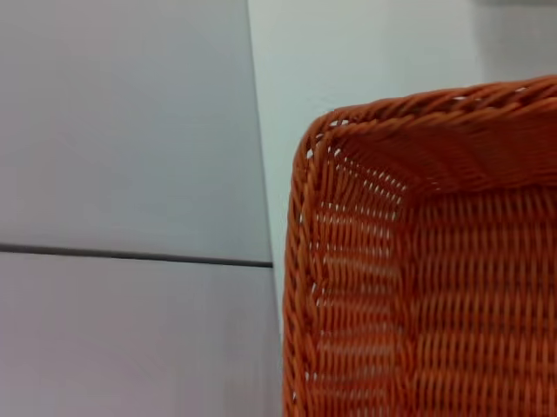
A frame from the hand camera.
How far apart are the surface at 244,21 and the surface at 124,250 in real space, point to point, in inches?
roughly 10.1 in
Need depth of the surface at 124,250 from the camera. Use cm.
Approximately 30.8 cm.
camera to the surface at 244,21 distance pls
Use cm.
Roughly 46.9 cm.
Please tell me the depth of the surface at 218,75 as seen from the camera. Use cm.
Somewhere near 42.3 cm.
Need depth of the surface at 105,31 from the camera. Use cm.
About 33.6 cm.
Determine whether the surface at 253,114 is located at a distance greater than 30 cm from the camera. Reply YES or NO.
YES.
